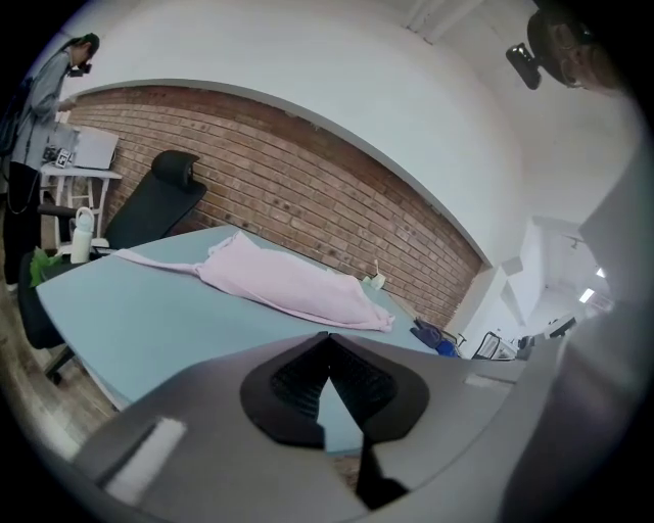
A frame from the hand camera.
1. Relative to the camera, is the spot at pixel (426, 224) farther off than the spot at pixel (360, 295)? (Y/N)
Y
2. Tell me the distance from the viewpoint to the spot at pixel (401, 143). (in mm)
Roughly 638 mm
3. closer to camera: the spot at pixel (309, 269) or the spot at pixel (442, 241)?
The spot at pixel (309, 269)
4. Along the viewing direction, how far away is the spot at pixel (433, 165) (mm)?
Roughly 695 mm
5. If I'm looking through this camera, how far away is the spot at pixel (401, 202) (mm)?
Roughly 884 mm
6. what is distance between the spot at pixel (401, 143) and the spot at pixel (401, 202)
(in mm)
Roughly 355 mm
